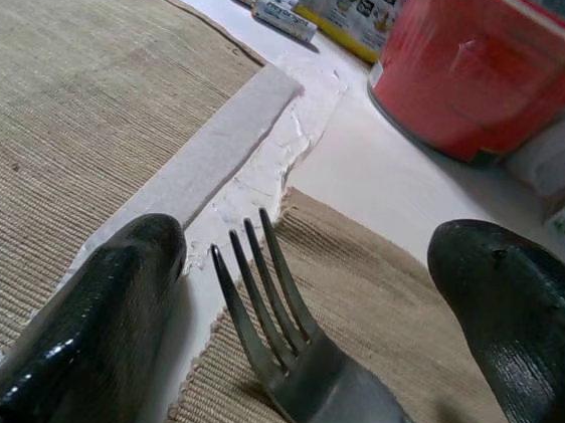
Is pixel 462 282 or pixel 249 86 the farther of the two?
pixel 249 86

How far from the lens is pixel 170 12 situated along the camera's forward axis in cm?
21.8

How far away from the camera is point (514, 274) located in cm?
7.2

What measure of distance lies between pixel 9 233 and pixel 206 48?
14.6 cm

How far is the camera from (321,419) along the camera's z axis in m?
0.096

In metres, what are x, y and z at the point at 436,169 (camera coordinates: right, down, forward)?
(0.090, -0.025, 0.237)

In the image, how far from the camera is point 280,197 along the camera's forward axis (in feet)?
0.504

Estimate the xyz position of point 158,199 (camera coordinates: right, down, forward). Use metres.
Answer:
(-0.039, -0.004, 0.125)

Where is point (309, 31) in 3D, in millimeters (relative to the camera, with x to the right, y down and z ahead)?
(19, -126, 282)

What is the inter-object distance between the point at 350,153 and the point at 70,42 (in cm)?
13.4

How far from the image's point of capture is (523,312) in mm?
70

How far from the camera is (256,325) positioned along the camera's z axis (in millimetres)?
110

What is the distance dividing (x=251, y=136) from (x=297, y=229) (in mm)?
53

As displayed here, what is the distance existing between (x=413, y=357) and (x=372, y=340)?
1.5 cm

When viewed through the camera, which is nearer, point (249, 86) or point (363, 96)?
point (249, 86)

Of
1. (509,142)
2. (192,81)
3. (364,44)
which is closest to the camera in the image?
(192,81)

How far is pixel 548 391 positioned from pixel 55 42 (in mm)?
186

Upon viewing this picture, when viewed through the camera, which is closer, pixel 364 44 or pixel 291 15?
pixel 291 15

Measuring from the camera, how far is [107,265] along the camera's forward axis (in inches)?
2.83

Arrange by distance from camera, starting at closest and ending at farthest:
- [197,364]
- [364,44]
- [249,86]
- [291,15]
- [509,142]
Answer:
1. [197,364]
2. [249,86]
3. [509,142]
4. [291,15]
5. [364,44]

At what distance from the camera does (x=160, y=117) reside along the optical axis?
153 millimetres

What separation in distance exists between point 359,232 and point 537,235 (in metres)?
0.138

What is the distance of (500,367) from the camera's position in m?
0.077
